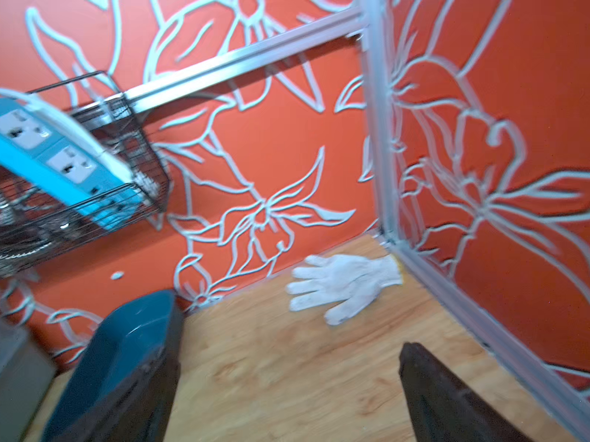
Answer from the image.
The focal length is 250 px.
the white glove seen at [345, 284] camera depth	47.0 cm
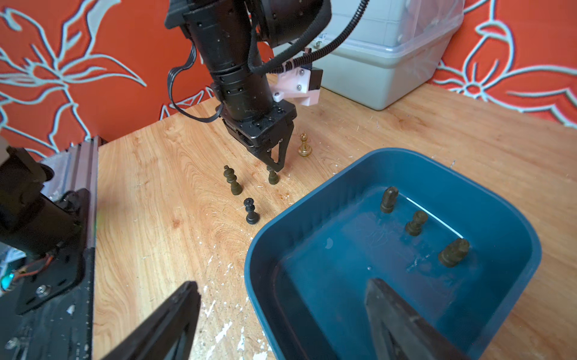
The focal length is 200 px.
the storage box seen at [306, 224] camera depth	25.4 cm
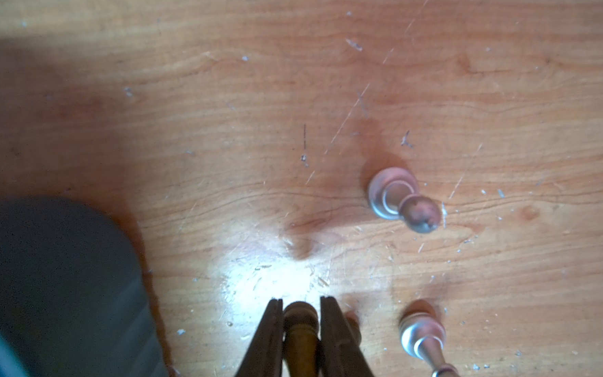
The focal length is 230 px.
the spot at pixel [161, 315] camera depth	13.8 cm
